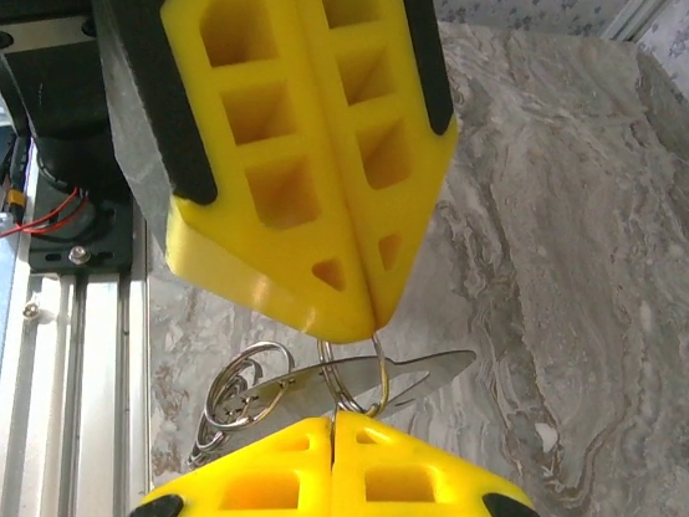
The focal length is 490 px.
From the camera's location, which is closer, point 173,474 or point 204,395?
point 173,474

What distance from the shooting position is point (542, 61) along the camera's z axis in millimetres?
661

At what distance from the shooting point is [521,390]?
396 mm

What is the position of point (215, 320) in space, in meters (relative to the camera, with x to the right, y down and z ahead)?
(-0.096, 0.046, 0.359)

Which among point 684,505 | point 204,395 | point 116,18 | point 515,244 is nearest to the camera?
point 116,18

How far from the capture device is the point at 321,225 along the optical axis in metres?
0.074

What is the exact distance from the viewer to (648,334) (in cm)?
46.0

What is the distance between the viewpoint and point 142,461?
300 millimetres

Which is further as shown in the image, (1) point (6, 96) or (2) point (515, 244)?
(2) point (515, 244)

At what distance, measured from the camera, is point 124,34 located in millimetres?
60

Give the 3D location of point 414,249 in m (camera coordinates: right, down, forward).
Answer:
(0.012, -0.002, 0.083)

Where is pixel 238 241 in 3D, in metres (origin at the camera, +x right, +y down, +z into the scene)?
(-0.015, -0.002, 0.068)

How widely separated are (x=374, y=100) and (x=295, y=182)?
1.8 centimetres

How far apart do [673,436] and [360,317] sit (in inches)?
17.70

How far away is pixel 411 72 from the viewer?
80mm

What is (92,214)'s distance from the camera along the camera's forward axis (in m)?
0.368

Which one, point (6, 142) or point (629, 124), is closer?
point (6, 142)

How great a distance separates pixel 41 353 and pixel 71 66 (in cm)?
18.6

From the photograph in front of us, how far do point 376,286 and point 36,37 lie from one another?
85 millimetres

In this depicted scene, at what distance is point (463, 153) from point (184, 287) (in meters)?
0.324

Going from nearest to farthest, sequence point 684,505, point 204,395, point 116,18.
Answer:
point 116,18, point 204,395, point 684,505

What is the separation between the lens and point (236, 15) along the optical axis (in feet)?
0.226

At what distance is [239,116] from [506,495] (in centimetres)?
6.4
